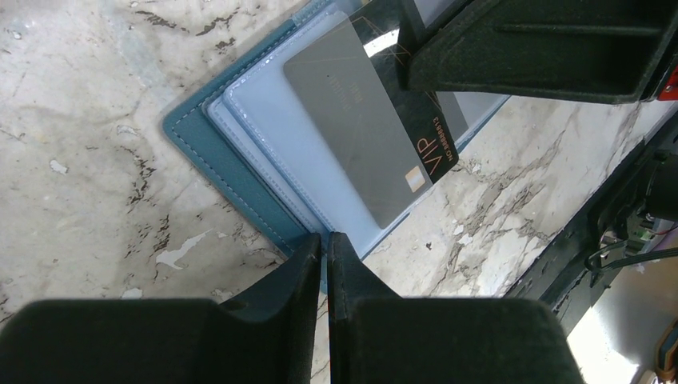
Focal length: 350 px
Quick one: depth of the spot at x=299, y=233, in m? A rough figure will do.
0.14 meters
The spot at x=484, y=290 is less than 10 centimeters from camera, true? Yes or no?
No
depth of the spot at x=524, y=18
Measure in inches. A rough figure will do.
5 inches
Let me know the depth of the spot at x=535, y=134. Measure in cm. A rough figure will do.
23 centimeters
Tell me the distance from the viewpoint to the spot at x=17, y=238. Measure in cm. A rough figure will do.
10 centimeters
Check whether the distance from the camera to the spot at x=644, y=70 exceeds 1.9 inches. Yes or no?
Yes
